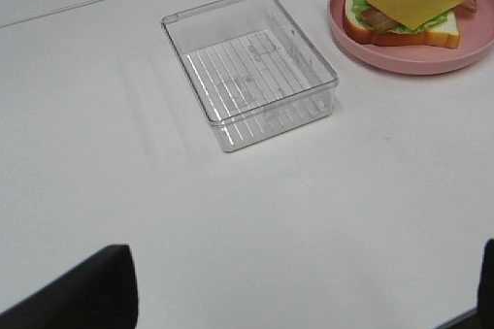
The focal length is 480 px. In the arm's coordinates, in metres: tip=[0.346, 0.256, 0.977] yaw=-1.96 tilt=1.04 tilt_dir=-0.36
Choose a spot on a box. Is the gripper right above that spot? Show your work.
Box: at (262, 82)
Spot straight below the gripper: below the picture
Error right in the picture ≈ -0.056 m
Error up in the picture ≈ 0.344 m
Picture right, in the arm's axes = (cos(yaw), sin(yaw)) = (cos(-1.96), sin(-1.96)) = (-0.379, -0.925)
Picture up, in the arm's axes = (-sin(yaw), cos(yaw)) = (0.925, -0.379)
Move = error right × picture right + error up × picture up = -0.056 × (-0.379, -0.925) + 0.344 × (0.925, -0.379) = (0.339, -0.079) m
Goal = tip + move = (0.346, 0.256) + (0.339, -0.079) = (0.685, 0.177) m
Distance to move = √(0.339² + (-0.079)²) = 0.348 m
Lined up (within 0.02 m)? 0.348 ≥ 0.02, so no
